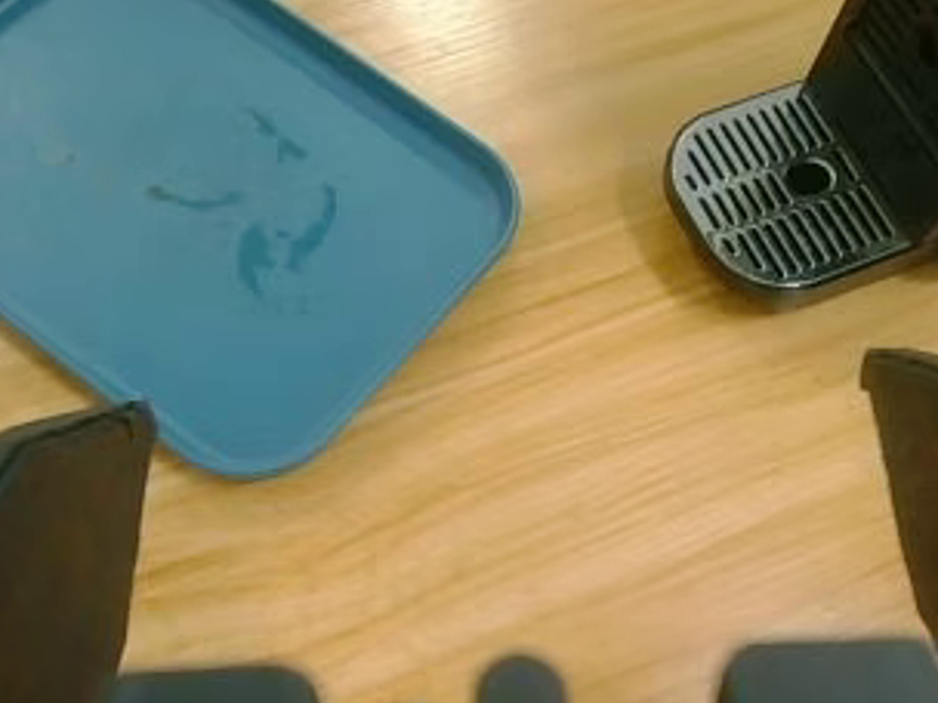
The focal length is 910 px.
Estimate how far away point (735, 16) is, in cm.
40.9
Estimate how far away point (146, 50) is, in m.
0.38
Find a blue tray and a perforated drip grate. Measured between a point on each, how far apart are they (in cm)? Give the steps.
Blue tray: at (205, 205), depth: about 35.3 cm
Perforated drip grate: at (772, 195), depth: about 34.8 cm
Difference across the image: about 21.8 cm
Depth difference = 35.3 - 34.8 = 0.5 cm
Distance = sqrt(difference across the image^2 + depth difference^2) = sqrt(21.8^2 + 0.5^2) = 21.8 cm
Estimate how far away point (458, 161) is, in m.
0.37
